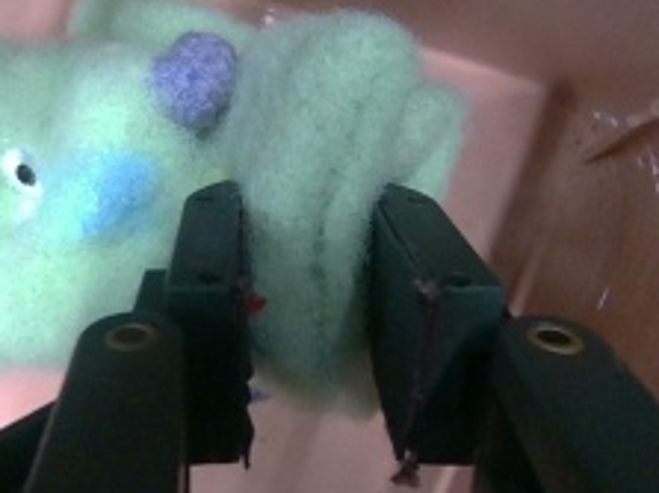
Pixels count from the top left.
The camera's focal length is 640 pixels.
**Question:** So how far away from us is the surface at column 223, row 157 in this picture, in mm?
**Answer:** That's 103 millimeters.

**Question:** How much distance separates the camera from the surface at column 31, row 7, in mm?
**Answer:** Approximately 166 millimeters.

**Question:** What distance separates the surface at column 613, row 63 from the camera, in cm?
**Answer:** It's roughly 12.1 centimeters from the lens.

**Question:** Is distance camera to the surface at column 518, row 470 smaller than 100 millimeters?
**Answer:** Yes

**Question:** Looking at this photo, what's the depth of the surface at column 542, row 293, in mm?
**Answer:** Its depth is about 144 millimeters.

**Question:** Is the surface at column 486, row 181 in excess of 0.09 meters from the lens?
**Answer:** Yes

